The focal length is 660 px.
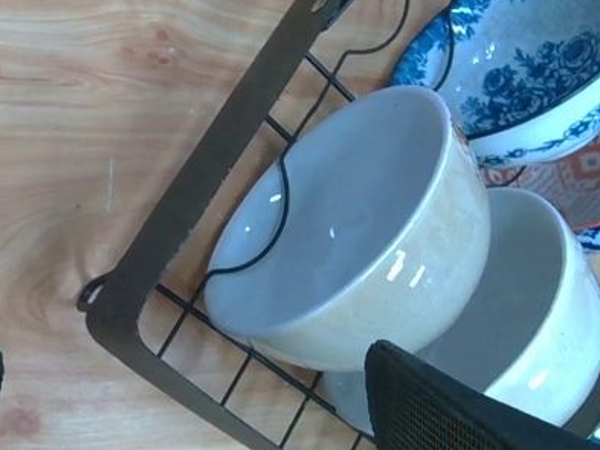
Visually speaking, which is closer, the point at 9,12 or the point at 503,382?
the point at 503,382

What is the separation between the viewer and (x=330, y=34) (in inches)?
13.76

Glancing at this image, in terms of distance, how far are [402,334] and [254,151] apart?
0.13m

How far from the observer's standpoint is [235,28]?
31.7 centimetres

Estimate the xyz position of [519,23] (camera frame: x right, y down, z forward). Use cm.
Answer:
(10.8, -10.1, 36.3)

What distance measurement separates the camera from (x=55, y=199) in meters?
0.26

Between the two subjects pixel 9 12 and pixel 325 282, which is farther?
pixel 9 12

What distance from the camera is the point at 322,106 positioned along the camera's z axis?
341 mm

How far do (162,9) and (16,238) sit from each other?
0.12 m

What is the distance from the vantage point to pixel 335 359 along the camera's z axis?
22.7 centimetres

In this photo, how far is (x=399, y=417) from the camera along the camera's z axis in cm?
12.7

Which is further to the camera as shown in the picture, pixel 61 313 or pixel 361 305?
pixel 61 313

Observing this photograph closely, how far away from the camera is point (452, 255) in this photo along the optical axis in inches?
8.73

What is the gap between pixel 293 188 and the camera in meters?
0.27

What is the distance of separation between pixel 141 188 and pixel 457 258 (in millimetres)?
135

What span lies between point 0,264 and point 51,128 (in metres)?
0.06

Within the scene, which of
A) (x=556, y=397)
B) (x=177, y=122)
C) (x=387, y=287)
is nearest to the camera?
(x=387, y=287)

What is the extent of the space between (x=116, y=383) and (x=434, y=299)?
13.5 centimetres

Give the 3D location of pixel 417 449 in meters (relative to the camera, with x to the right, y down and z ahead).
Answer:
(0.020, 0.039, 0.117)

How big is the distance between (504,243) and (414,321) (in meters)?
0.05

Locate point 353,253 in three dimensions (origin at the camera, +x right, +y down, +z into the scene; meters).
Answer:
(0.016, 0.010, 0.220)

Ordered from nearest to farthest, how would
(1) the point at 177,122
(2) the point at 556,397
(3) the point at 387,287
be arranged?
(3) the point at 387,287 < (2) the point at 556,397 < (1) the point at 177,122

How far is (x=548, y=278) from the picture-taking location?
238 millimetres
